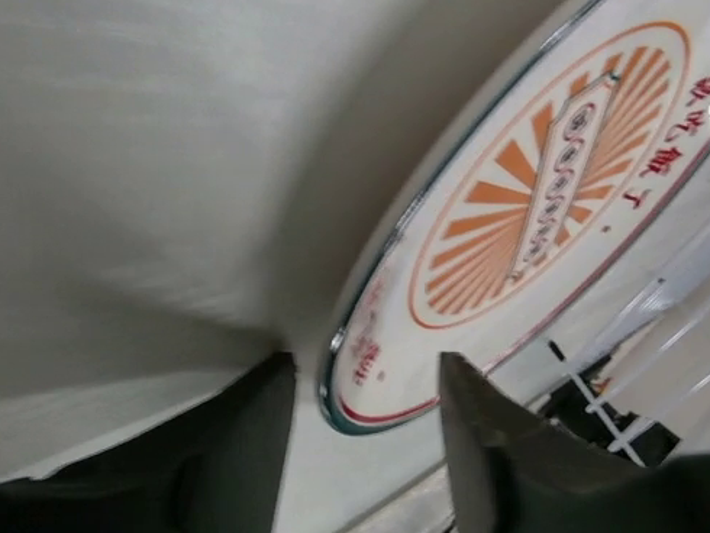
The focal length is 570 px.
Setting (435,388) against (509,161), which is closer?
(509,161)

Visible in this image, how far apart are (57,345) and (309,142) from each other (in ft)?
0.17

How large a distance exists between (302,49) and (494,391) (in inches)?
2.72

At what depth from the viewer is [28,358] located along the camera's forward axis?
0.09m

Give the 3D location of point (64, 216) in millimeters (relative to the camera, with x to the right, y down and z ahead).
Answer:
(-38, -6, 76)

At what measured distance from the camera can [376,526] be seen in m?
0.47

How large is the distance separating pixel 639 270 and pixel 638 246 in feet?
0.28

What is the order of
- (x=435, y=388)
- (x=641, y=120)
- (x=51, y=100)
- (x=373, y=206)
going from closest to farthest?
(x=51, y=100) < (x=373, y=206) < (x=641, y=120) < (x=435, y=388)

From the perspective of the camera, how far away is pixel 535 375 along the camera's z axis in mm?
466

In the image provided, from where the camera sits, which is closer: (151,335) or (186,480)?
(186,480)

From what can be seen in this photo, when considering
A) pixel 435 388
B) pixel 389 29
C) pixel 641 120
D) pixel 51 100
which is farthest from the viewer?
pixel 435 388

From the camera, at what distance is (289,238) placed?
0.11 meters

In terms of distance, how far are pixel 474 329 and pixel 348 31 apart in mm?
157

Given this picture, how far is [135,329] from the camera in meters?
0.10

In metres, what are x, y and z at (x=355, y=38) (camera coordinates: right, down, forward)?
(0.000, -0.034, 0.086)

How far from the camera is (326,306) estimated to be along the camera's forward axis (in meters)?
0.14

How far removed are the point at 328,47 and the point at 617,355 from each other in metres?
0.89

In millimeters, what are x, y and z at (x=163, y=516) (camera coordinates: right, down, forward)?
(-22, 29, 65)

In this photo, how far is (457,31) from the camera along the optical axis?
9.7 cm

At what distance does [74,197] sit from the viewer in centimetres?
7.5

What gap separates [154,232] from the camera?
8.8cm

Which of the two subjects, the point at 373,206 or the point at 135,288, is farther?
the point at 373,206

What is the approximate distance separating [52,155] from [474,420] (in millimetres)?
71
